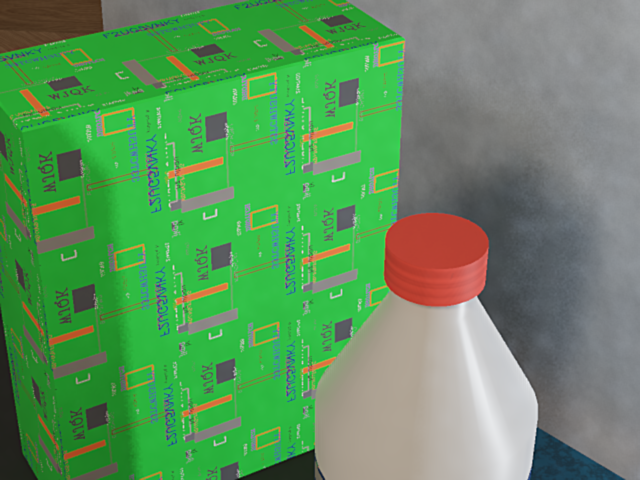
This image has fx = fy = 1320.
(1) How far does the camera sit from point (95, 168), in centimeters?
Solution: Roughly 47 cm.
(2) Need the farther of point (637, 234) and point (229, 180) from the camera.
Solution: Point (637, 234).
(3) Please determine how far apart point (95, 168) and the bottle @ (427, 372) are. Answer in centimeters.
Solution: Roughly 15 cm.
